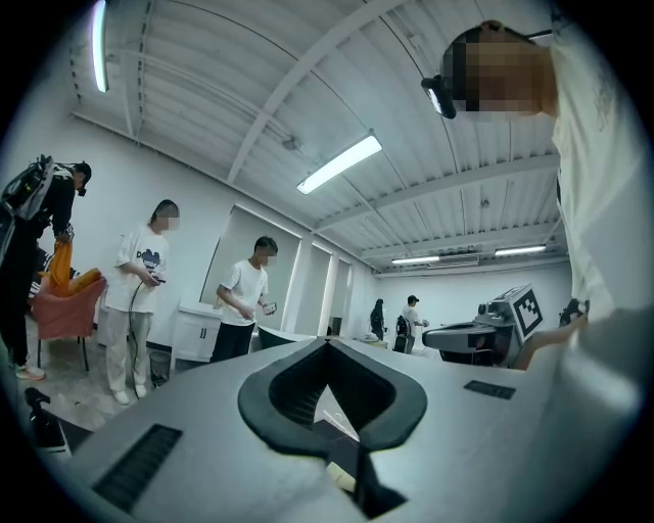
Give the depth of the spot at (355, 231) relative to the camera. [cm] 349.3
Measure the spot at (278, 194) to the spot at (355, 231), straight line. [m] 1.844
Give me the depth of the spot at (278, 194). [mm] 2625
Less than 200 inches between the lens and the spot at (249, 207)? Yep.
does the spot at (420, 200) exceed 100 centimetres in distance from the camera Yep.
